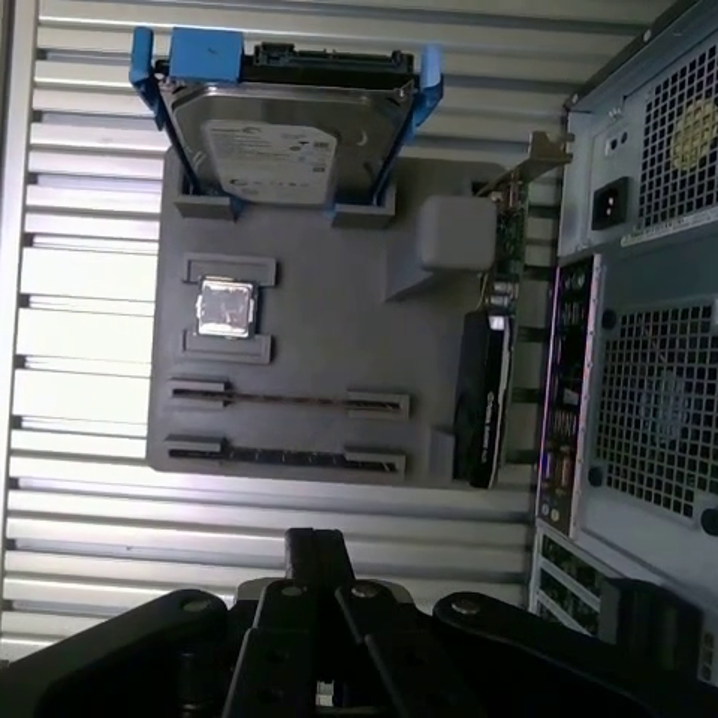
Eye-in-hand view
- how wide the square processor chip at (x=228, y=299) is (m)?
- 0.036 m
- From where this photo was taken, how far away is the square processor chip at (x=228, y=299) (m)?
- 0.359 m
